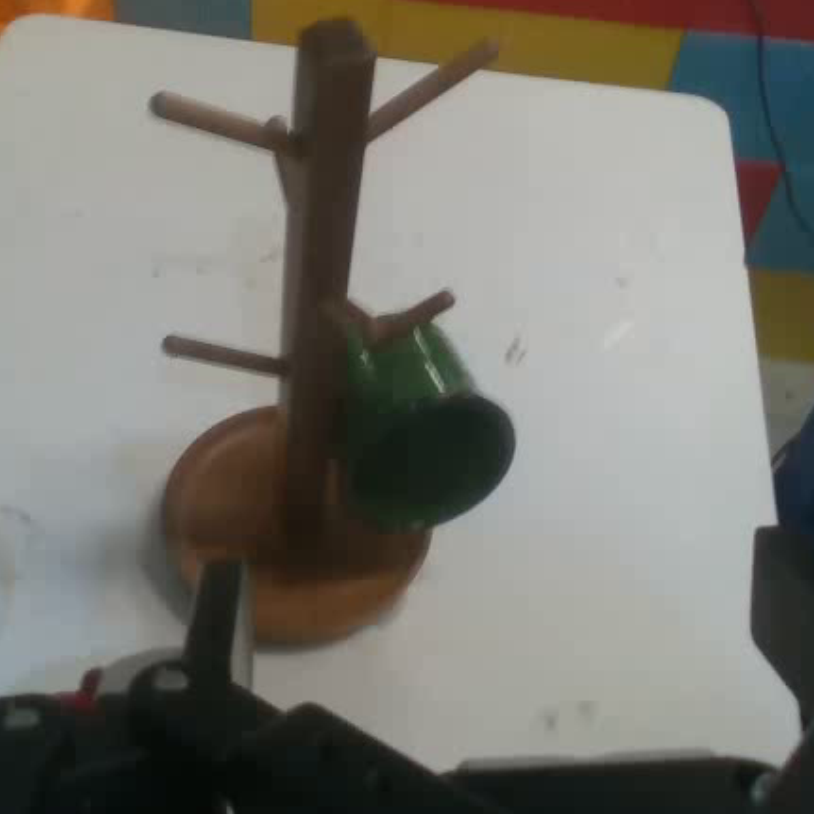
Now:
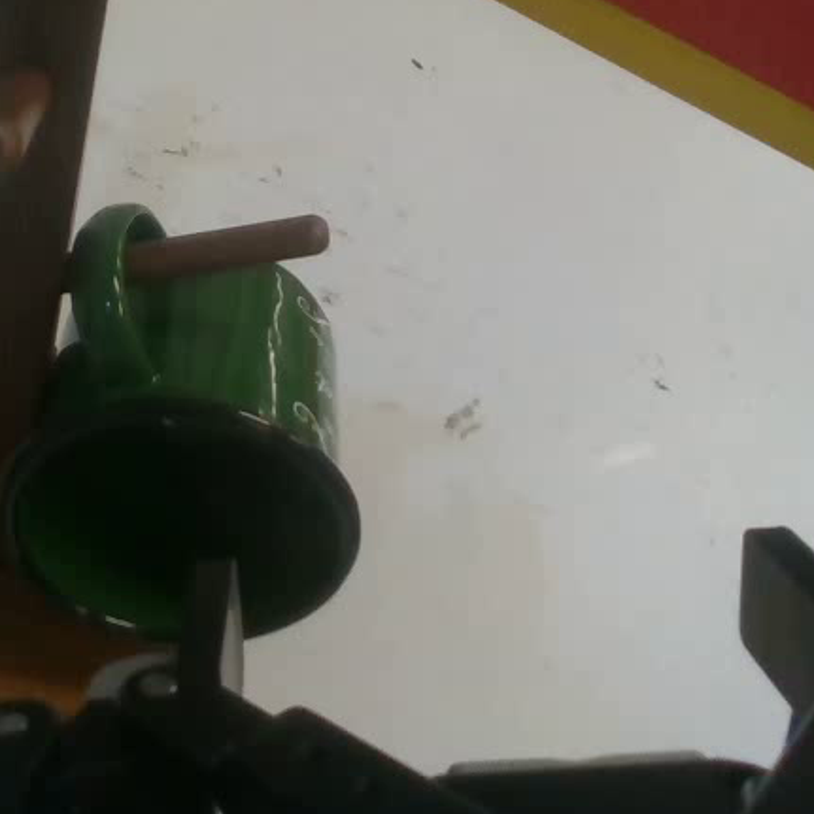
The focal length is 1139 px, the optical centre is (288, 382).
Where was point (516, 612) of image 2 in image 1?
[591, 449]
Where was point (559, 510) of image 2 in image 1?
[591, 382]
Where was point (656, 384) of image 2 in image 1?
[618, 282]
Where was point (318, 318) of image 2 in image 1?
[439, 333]
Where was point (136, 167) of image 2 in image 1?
[249, 276]
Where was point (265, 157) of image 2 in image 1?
hidden
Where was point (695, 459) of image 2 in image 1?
[658, 320]
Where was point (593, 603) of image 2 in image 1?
[632, 427]
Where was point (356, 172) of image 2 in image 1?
[377, 223]
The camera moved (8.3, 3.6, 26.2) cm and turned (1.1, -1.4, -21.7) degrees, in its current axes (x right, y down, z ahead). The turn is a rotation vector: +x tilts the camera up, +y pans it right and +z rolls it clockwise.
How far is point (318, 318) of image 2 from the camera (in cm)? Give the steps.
In image 1: (439, 333)
Lens distortion: small
Corrected for the turn = (439, 333) rotated by (-1.1, 1.4, 21.7) degrees = (470, 419)
Shift in x = 470 - 318 = 152 px
Pixels from centre = 470 - 288 = 182 px
Depth = (focal length * move right - pixels from centre * move ahead) / shift = (1139 * 8.3 - 182 * 26.2) / 152 = (9453.7 - 4768.4) / 152 = 4685.3 / 152 = 30.8 cm
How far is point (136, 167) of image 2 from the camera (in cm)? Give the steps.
In image 1: (249, 276)
Lens distortion: small
Corrected for the turn = (249, 276) rotated by (-1.1, 1.4, 21.7) degrees = (314, 296)
Shift in x = 314 - 136 = 178 px
Pixels from centre = 314 - 288 = 26 px
Depth = (focal length * move right - pixels from centre * move ahead) / shift = (1139 * 8.3 - 26 * 26.2) / 178 = (9453.7 - 681.2) / 178 = 8772.5 / 178 = 49.3 cm
